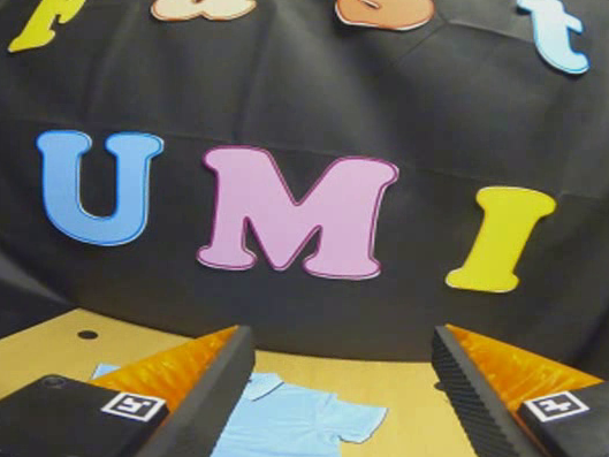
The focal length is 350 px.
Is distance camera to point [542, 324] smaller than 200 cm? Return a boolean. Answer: True
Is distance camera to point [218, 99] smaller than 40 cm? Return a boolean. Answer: False
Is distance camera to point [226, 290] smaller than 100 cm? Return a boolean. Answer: True
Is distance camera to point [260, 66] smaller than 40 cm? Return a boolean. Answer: False
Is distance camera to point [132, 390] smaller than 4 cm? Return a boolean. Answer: False
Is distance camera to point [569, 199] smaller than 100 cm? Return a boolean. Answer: True
